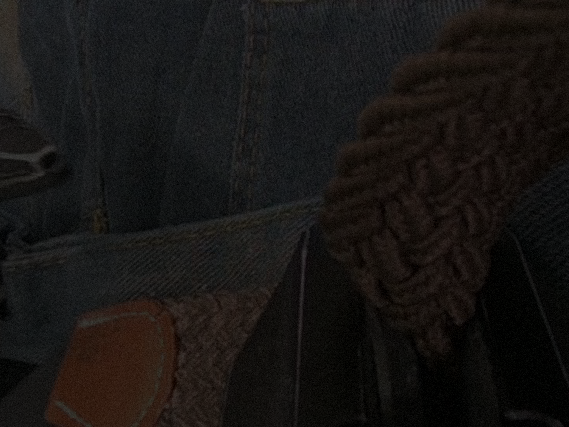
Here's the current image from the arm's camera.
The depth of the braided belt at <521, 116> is 5.5 cm.
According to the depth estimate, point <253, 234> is 12.0 cm from the camera.
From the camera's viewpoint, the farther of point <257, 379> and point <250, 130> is point <250, 130>.
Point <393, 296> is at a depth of 6.5 cm.
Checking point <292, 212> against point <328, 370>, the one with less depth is point <328, 370>.
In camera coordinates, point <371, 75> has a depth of 11.3 cm.
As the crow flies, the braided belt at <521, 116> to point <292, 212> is 6.4 cm.
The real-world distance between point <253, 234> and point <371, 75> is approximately 3.8 cm.
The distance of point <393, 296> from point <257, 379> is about 1.6 cm.
